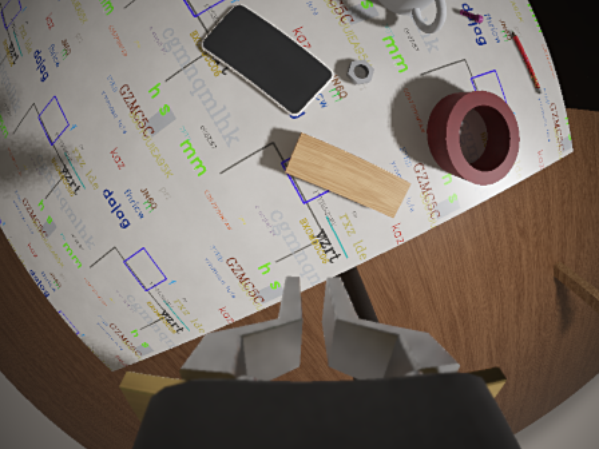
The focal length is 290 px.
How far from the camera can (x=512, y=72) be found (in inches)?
10.99

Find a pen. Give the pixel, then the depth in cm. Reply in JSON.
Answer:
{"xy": [527, 62], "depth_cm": 26.6}

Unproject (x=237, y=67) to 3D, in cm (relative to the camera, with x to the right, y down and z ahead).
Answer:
(-6.6, -17.0, 27.7)

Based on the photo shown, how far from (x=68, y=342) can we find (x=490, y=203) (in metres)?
3.007

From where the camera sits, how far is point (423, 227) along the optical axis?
35.2 centimetres

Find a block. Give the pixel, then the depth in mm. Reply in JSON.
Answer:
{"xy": [346, 175], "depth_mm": 300}

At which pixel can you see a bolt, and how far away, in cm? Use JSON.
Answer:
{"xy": [473, 16], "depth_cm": 24.9}

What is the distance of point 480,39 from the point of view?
26.7 centimetres

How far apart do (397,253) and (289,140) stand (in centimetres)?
122.9

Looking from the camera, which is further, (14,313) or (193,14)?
(14,313)

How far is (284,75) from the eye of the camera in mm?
282

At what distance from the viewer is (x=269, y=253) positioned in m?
0.359

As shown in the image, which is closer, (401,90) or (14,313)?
(401,90)

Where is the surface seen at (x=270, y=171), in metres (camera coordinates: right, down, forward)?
(-0.033, -0.060, 0.325)

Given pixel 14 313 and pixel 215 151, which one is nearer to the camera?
pixel 215 151

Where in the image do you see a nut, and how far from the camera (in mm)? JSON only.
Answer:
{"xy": [365, 67], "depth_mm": 279}

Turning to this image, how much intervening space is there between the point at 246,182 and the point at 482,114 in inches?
11.95

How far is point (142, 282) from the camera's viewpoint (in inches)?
14.54

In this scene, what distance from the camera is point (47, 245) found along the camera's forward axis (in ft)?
1.129

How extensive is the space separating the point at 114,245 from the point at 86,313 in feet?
0.552

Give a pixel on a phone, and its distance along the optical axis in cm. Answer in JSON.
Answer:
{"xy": [268, 59], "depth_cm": 27.5}

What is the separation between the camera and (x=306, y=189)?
0.333m
